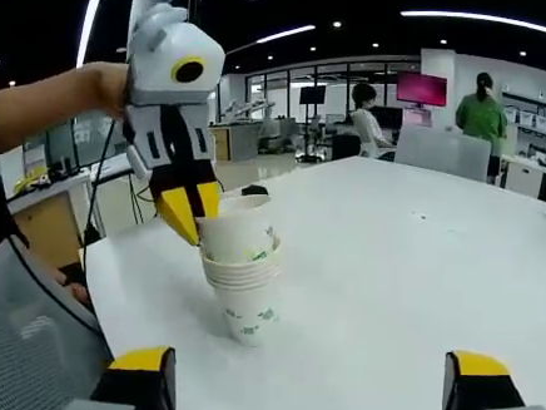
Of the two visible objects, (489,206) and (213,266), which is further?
(489,206)

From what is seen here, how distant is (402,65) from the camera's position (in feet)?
14.869

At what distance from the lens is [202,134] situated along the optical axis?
8.99 inches

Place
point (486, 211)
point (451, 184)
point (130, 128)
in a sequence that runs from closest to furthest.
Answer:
1. point (130, 128)
2. point (486, 211)
3. point (451, 184)

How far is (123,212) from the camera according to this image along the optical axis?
107.71 inches

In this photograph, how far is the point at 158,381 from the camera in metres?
0.070

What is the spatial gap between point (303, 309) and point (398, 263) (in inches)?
6.93

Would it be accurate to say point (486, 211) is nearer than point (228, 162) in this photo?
Yes

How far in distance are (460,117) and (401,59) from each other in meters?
3.631

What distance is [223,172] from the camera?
4.220m

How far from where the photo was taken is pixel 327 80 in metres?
5.332

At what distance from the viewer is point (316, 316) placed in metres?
0.281

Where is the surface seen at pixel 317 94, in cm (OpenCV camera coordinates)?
(71.6, -191.5, 422.9)

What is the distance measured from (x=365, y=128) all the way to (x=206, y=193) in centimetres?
213.5

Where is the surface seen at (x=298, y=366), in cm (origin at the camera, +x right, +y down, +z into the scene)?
(2.1, 15.3, 21.6)

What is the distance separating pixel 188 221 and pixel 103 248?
407mm

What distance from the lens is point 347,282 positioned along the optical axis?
0.336 m

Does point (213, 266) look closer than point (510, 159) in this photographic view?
Yes

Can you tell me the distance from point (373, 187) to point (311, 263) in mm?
457

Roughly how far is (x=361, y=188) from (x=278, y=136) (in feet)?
15.286

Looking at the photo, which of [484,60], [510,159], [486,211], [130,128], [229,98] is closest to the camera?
[130,128]

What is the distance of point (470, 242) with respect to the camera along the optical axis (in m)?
0.401

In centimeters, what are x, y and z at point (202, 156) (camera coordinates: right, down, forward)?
(-6.2, -4.3, 22.1)
